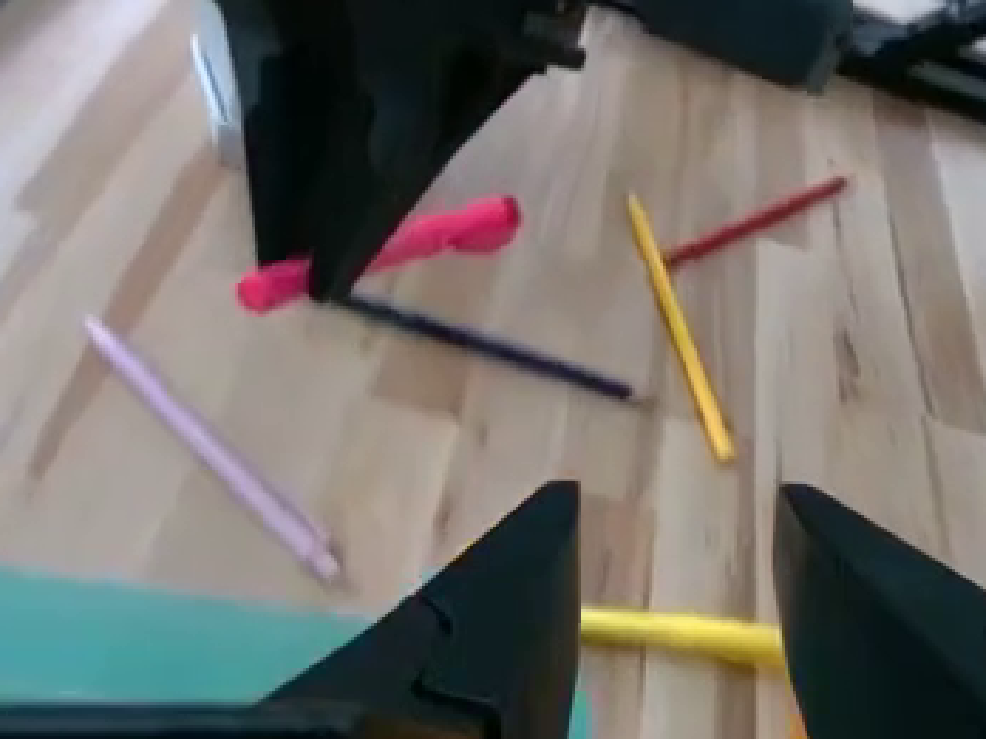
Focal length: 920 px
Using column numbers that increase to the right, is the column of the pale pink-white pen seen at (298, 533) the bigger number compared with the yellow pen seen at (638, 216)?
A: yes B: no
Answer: B
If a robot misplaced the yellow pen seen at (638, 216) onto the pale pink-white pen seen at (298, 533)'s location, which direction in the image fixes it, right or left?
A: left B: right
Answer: B
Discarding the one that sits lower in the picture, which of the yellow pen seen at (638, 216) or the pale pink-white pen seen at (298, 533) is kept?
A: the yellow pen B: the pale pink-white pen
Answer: A
